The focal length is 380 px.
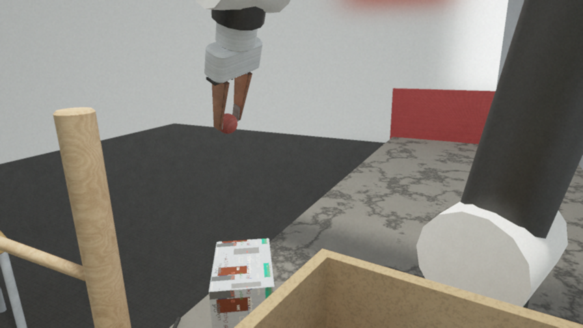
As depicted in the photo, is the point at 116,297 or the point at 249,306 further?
the point at 249,306

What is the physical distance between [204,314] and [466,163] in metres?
1.065

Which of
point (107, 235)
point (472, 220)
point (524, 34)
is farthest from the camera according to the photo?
point (472, 220)

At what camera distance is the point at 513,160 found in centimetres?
33.2

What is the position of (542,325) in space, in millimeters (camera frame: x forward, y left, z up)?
(233, -155, -99)

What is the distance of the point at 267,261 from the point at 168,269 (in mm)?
1764

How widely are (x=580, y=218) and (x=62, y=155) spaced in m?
1.037

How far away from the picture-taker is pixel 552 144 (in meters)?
0.314

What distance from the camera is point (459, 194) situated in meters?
1.032

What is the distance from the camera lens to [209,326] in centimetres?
55.2

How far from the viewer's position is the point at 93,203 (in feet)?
0.900

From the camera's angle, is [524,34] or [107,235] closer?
[107,235]

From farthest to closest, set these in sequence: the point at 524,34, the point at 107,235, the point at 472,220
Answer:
the point at 472,220
the point at 524,34
the point at 107,235

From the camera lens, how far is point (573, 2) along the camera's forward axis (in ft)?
0.919

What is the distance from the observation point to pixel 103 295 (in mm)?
294

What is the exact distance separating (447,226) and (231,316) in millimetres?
228

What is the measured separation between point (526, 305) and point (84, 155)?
431 millimetres

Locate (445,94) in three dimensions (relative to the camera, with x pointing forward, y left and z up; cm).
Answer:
(158.5, -64.4, 29.0)

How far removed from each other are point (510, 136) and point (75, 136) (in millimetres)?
347

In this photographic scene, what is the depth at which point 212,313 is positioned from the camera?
0.360 meters

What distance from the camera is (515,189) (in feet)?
1.109

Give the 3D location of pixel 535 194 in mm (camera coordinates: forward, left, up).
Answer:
(333, -215, -27)
